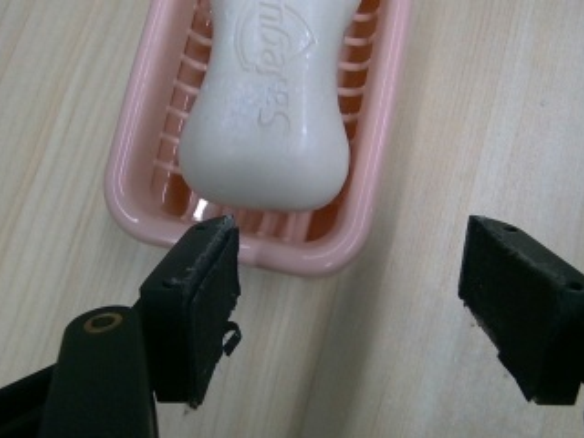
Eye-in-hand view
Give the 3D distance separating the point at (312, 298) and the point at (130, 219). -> The distance separating the point at (312, 298) and the point at (130, 219) is roughly 0.069 meters.
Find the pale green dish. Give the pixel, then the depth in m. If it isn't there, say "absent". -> absent
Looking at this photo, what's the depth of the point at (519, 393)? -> Seen from the camera, the point at (519, 393) lies at a depth of 0.139 meters.
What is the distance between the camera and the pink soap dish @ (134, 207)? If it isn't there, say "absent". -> The camera's distance to the pink soap dish @ (134, 207) comes out to 0.128 meters.
